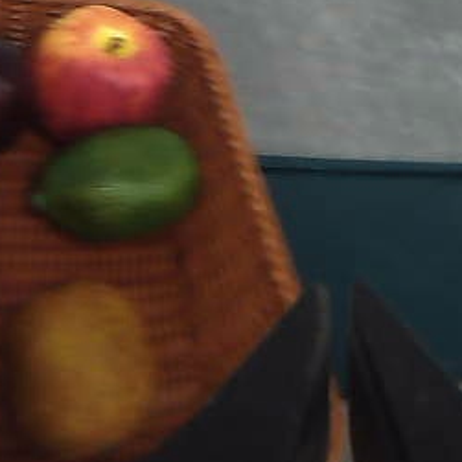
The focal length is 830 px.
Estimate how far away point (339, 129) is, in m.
0.60
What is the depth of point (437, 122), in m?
0.67
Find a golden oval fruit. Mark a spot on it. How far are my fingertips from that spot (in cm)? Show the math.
Where the fingertips would meet: at (346, 308), depth ≈ 12.3 cm
Golden oval fruit: at (81, 369), depth ≈ 32.7 cm
Forward = object depth − fingertip depth = 32.7 − 12.3 = 20.4 cm
Right of the fingertips ≈ -10.2 cm
Down from the fingertips ≈ 7.2 cm
Straight-line distance = √(forward² + right² + down²) = √(20.4² + (-10.2)² + 7.2²) = 23.9 cm
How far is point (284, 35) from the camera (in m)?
0.65
